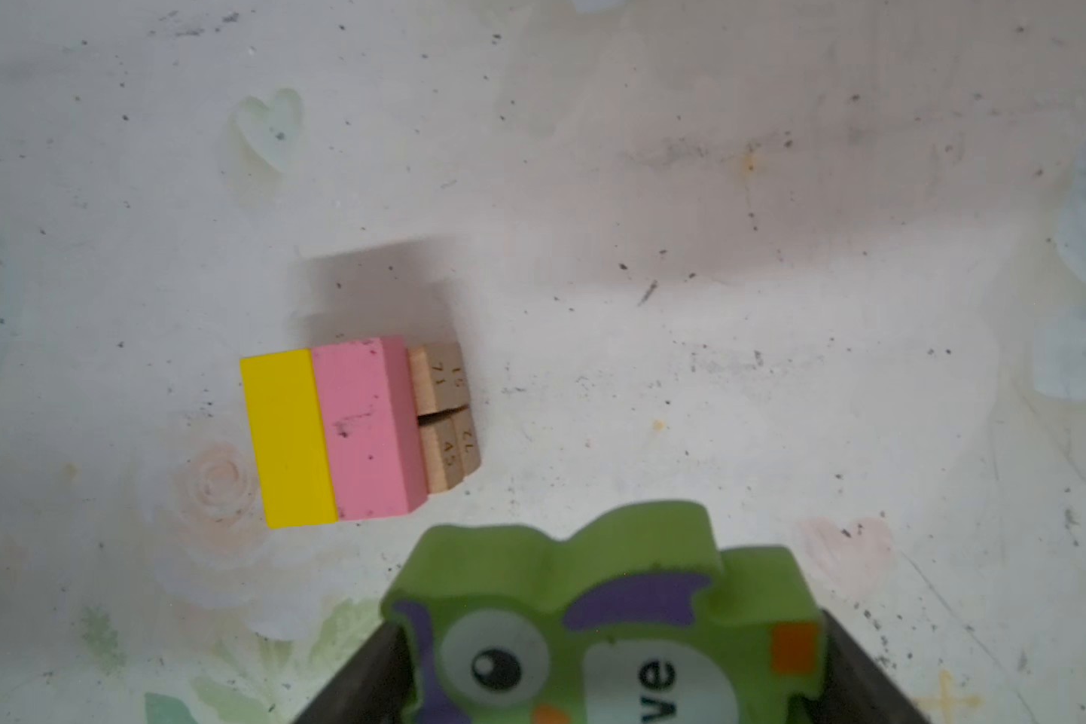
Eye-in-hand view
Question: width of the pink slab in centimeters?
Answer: 3.2 centimeters

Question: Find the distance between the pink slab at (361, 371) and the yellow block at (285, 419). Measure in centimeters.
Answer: 3.5 centimeters

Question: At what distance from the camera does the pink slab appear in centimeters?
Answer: 17.7 centimeters

